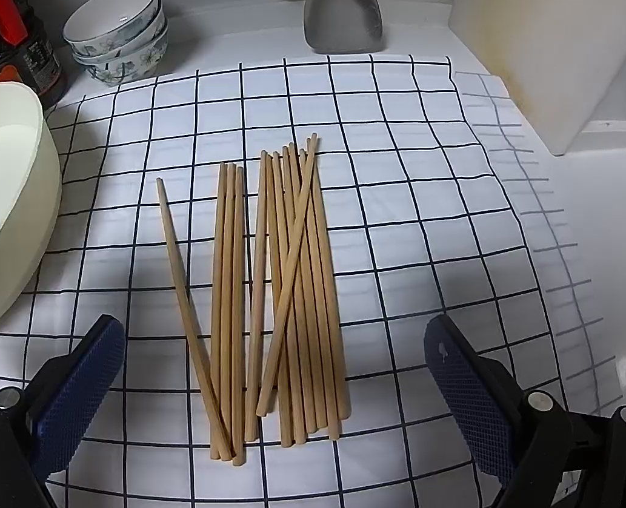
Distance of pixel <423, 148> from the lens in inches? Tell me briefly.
Pixel <423, 148> sits about 13.3 inches away.
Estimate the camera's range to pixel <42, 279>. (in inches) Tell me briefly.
Pixel <42, 279> sits about 10.1 inches away.
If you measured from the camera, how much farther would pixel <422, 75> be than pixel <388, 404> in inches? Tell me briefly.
5.1 inches behind.
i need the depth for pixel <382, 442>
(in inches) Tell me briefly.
8.8 inches or so.
